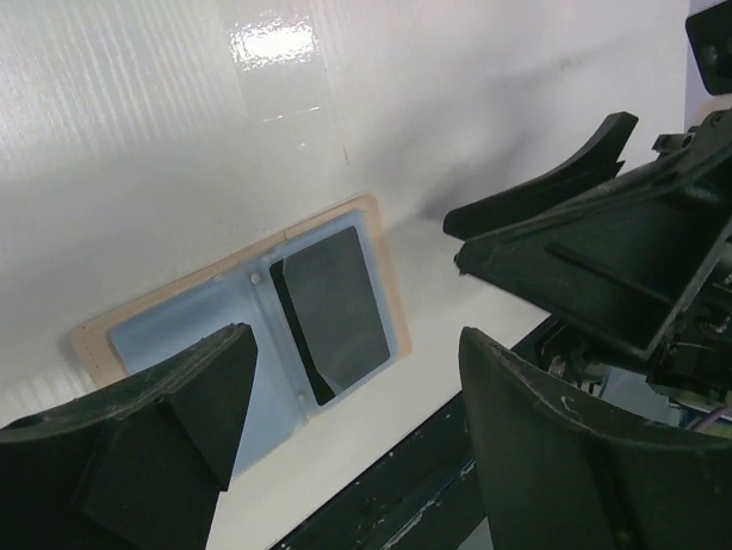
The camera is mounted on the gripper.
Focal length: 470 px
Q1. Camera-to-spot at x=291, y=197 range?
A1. approximately 232 millimetres

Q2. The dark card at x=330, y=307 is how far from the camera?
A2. approximately 253 millimetres

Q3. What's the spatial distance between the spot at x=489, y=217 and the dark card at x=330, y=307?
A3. approximately 106 millimetres

